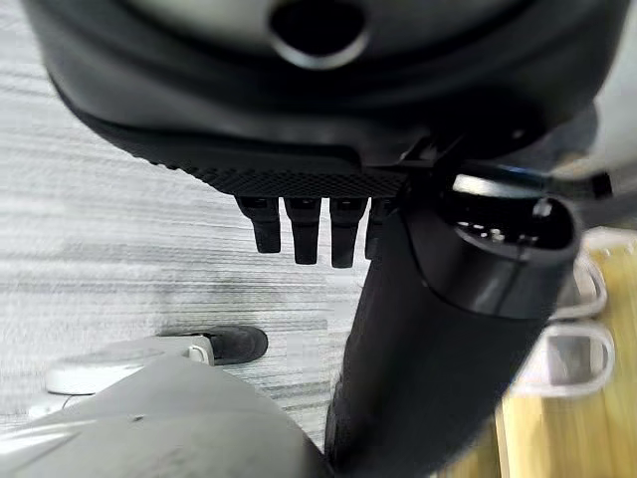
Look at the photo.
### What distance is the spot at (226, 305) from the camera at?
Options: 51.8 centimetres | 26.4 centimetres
51.8 centimetres

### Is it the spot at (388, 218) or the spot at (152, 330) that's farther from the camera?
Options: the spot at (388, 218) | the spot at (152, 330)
the spot at (152, 330)

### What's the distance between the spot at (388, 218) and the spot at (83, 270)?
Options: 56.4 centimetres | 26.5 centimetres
56.4 centimetres

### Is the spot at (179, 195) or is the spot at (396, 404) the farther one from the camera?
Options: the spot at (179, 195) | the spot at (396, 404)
the spot at (179, 195)

